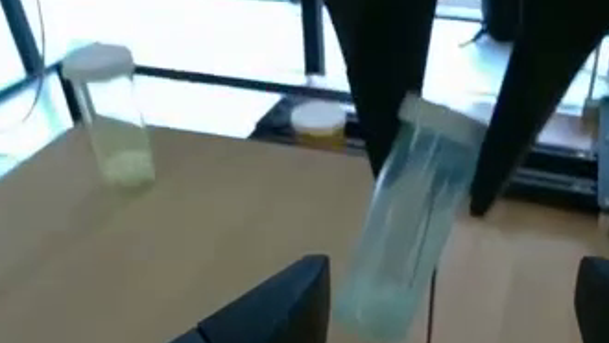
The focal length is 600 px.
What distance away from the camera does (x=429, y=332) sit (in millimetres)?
375

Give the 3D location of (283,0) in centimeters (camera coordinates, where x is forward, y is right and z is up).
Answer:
(303.8, -9.5, 84.8)

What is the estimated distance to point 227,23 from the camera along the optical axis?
2.85m

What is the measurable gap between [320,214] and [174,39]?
2.55 meters

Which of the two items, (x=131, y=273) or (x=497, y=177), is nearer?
(x=497, y=177)

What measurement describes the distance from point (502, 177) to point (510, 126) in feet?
0.05

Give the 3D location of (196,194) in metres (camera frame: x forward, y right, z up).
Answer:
(0.280, -0.047, -0.011)

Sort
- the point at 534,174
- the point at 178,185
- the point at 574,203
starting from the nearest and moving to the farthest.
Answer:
the point at 178,185 → the point at 574,203 → the point at 534,174

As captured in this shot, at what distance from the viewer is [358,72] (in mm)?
157

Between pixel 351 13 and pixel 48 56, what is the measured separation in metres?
2.72

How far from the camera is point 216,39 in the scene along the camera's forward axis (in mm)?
2675

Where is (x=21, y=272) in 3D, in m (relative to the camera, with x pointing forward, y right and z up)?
(0.241, -0.105, -0.038)

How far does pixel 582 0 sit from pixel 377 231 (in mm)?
79

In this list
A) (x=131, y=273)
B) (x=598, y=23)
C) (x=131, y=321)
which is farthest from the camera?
(x=131, y=273)

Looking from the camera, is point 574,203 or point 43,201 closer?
point 43,201

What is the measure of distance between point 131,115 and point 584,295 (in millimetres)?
219

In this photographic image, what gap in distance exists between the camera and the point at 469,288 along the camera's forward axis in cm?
42.2

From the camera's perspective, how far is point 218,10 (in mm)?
3011

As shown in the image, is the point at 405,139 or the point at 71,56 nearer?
the point at 405,139

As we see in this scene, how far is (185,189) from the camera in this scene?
285mm

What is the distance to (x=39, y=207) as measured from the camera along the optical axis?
10.81 inches

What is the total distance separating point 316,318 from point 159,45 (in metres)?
2.66

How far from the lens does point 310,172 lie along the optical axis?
11.56 inches
